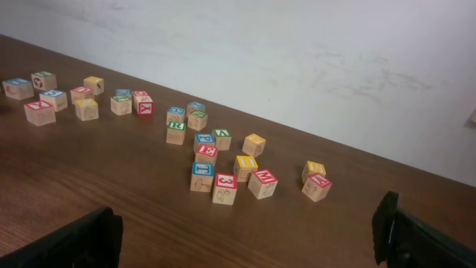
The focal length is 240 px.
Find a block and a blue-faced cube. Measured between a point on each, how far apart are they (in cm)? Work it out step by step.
Block: at (225, 188), depth ≈ 32.7 cm
Blue-faced cube: at (53, 96), depth ≈ 44.4 cm
Offset across the image ≈ 35.5 cm
Depth offset = 44.4 - 32.7 = 11.7 cm
Distance = √(offset across the image² + depth offset²) = √(35.5² + 11.7²) = 37.4 cm
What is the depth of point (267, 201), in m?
0.365
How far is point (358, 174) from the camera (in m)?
0.490
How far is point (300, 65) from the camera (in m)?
0.555
